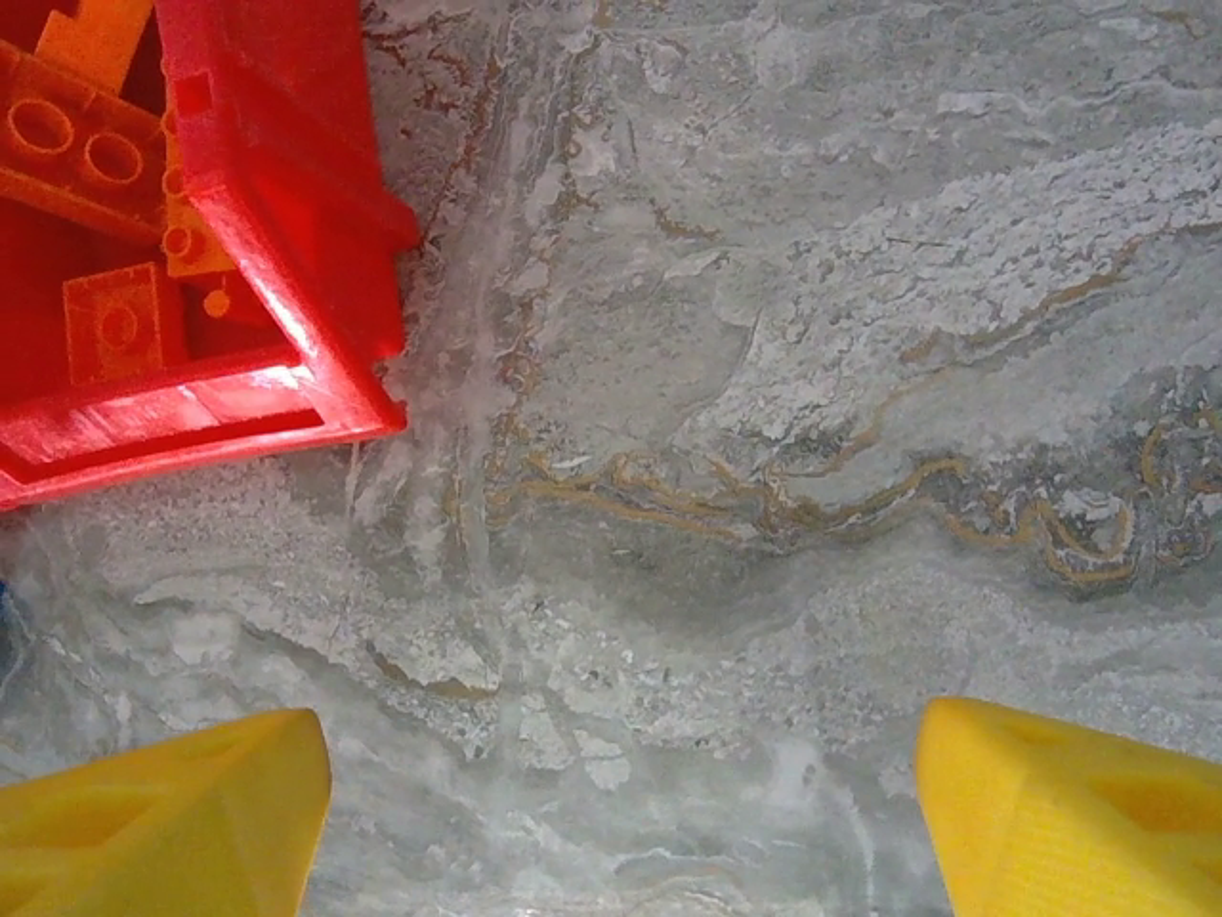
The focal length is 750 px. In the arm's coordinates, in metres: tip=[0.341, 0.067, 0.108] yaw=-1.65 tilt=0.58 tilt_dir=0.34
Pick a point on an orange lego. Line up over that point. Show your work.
Orange lego: at (125, 314)
Where the gripper would land: (716, 634)
Error right in the image ≈ -0.162 m
Error up in the image ≈ 0.088 m
Image right, in the arm's axes = (cos(yaw), sin(yaw)) = (cos(-1.65), sin(-1.65)) = (-0.079, -0.997)
Image up, in the arm's axes = (-sin(yaw), cos(yaw)) = (0.997, -0.079)
Move = error right · image right + error up · image up = -0.162 · (-0.079, -0.997) + 0.088 · (0.997, -0.079) = (0.101, 0.155) m
Target = tip + move = (0.341, 0.067) + (0.101, 0.155) = (0.442, 0.222) m
Distance to move = √(0.101² + 0.155²) = 0.185 m
Already lined up (within 0.02 m)? 0.185 ≥ 0.02, so no
